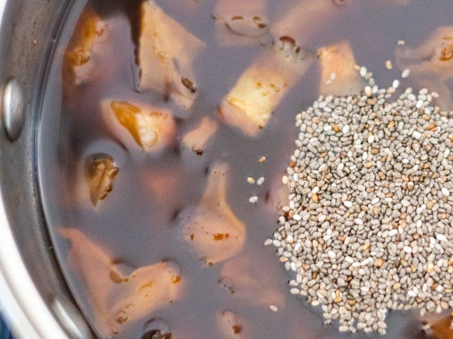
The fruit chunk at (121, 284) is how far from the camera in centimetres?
Roughly 26.6 cm
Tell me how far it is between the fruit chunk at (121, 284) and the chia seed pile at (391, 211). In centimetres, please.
Roughly 6.6 cm
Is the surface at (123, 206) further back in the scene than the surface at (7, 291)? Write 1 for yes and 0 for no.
1
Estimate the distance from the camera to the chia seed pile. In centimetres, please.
Roughly 26.9 cm
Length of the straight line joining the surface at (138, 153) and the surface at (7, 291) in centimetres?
Roughly 5.5 cm
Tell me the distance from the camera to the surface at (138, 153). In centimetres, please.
Roughly 27.2 cm
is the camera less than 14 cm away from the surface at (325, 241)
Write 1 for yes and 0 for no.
0
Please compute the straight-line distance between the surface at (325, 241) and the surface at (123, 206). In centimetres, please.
Roughly 4.9 cm
